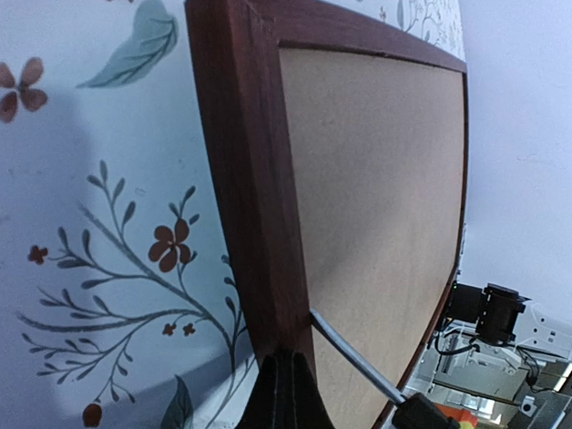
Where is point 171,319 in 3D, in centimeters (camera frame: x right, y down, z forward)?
(-3.0, 2.7, 7.4)

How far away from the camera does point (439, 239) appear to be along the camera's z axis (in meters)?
0.30

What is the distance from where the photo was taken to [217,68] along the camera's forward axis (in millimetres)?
64

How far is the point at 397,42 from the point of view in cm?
14.0

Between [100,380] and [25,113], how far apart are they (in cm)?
6.1

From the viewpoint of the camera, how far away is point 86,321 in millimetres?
55

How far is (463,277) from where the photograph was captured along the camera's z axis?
0.67 m

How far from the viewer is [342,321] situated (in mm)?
136

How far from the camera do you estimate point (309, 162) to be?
98 millimetres

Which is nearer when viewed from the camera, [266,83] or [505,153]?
[266,83]

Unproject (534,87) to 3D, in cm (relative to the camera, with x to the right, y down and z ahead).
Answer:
(46.0, -23.1, 41.4)

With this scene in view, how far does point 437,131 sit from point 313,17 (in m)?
0.20

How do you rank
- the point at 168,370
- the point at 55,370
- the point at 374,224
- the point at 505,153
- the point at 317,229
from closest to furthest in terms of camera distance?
the point at 55,370 < the point at 168,370 < the point at 317,229 < the point at 374,224 < the point at 505,153

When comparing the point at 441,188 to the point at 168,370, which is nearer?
the point at 168,370

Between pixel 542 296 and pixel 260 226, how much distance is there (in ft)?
2.68

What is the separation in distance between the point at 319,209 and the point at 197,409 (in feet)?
0.26

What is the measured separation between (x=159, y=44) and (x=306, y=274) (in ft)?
0.25

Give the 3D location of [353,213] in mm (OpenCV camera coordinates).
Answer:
(28, 0, 128)

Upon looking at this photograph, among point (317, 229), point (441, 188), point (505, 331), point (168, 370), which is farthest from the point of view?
point (505, 331)

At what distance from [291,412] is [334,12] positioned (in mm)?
122

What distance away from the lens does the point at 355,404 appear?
0.590 ft

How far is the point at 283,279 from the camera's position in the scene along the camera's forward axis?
86 mm

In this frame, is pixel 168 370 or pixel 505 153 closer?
pixel 168 370
